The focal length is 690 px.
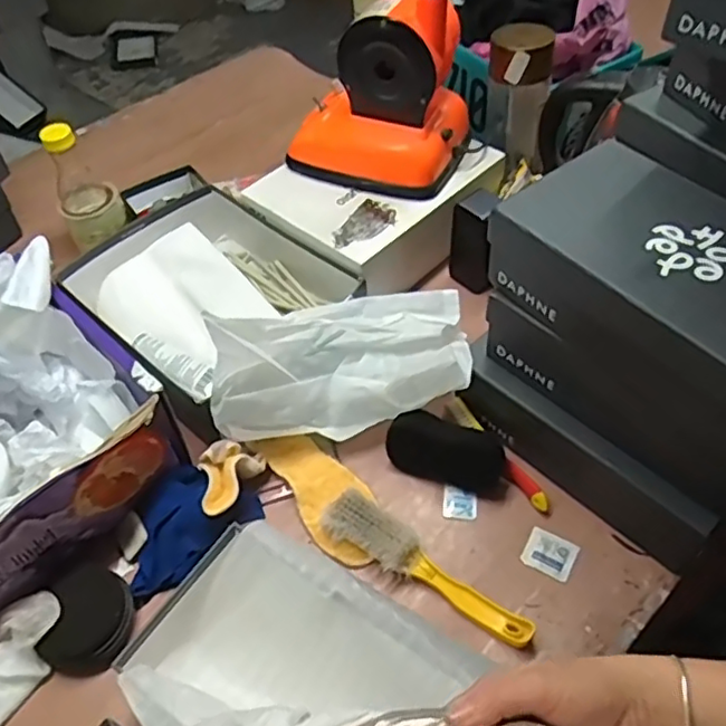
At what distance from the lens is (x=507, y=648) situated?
646 mm

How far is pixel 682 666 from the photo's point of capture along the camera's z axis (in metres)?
0.40

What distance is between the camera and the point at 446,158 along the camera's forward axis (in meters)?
0.88

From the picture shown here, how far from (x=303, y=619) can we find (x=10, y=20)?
2481mm

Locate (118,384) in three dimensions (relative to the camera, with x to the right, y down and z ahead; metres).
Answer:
(-0.255, 0.023, 0.723)

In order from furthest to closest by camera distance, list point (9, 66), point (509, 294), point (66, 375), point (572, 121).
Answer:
point (9, 66) → point (572, 121) → point (66, 375) → point (509, 294)

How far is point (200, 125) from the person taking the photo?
1.25 metres

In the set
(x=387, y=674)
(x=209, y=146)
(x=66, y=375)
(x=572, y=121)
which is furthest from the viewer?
(x=209, y=146)

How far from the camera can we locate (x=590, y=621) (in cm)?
65.4

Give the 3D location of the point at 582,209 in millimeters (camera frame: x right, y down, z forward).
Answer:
(190, -133, 600)

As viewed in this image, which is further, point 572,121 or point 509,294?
point 572,121

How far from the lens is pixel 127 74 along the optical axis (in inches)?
103.44

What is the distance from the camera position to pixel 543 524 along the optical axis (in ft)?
2.38

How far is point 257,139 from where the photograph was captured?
1.28 metres

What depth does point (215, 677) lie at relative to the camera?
2.033 feet

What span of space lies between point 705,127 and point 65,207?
808 millimetres

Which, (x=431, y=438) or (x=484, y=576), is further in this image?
(x=431, y=438)

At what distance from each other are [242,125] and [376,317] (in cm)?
65.4

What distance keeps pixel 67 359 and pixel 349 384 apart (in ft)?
1.02

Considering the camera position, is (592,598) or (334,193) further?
(334,193)

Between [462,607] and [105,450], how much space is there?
0.37 metres

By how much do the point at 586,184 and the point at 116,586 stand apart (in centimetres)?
58.6

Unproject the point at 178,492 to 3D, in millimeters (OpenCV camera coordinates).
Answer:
(-192, 134, 718)
